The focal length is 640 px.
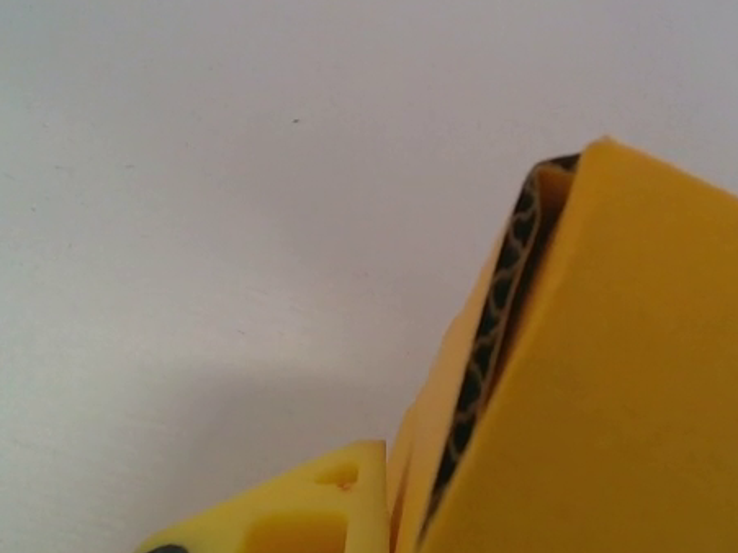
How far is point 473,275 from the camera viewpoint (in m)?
0.18

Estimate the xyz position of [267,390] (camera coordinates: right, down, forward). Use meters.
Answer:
(-0.027, 0.030, 0.173)

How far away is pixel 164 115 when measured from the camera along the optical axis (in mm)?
168

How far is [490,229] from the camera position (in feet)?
0.60

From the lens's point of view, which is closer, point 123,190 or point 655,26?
point 123,190

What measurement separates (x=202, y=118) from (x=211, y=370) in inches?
2.61

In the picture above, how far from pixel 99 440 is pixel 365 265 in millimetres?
81

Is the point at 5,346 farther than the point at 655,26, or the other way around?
the point at 655,26

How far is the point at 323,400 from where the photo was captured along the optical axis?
0.18 metres

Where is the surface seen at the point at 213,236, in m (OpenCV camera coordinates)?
(-0.041, -0.011, 0.170)

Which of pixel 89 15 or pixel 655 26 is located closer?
pixel 89 15

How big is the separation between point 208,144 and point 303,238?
0.04 metres

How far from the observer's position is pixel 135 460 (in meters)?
0.17

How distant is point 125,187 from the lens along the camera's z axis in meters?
0.17

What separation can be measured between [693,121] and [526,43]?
0.06 metres

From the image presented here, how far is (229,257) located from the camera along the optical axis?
0.17m

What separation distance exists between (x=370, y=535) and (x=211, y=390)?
111mm

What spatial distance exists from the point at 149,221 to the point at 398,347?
0.243ft

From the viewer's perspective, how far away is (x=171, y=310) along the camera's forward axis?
0.553 feet

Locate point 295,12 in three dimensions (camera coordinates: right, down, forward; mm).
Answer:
(-20, -73, 174)

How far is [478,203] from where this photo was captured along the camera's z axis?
183 millimetres
